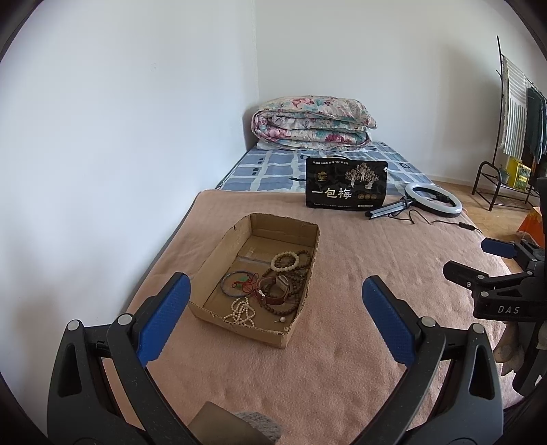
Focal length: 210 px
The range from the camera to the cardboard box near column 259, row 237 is 19.5 in.
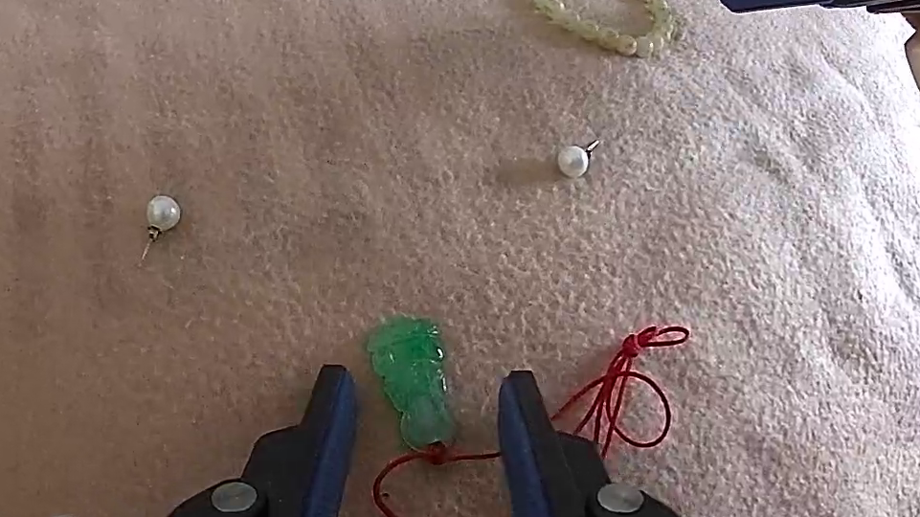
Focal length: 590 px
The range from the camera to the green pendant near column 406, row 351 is 5.2 in.
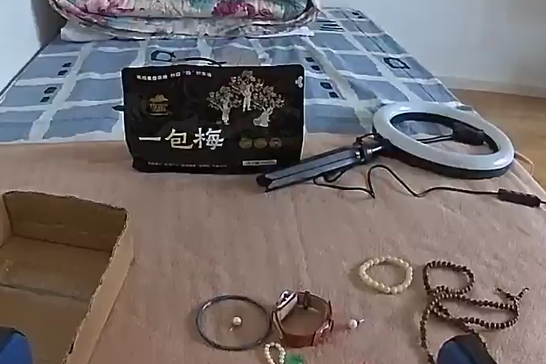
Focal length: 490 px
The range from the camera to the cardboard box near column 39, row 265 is 19.6 in.
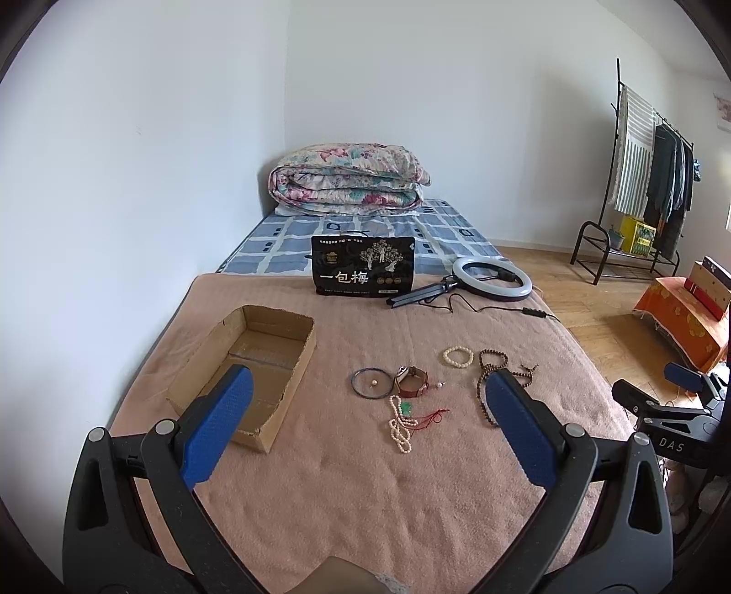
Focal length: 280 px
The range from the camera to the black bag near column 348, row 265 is 25.5 in.
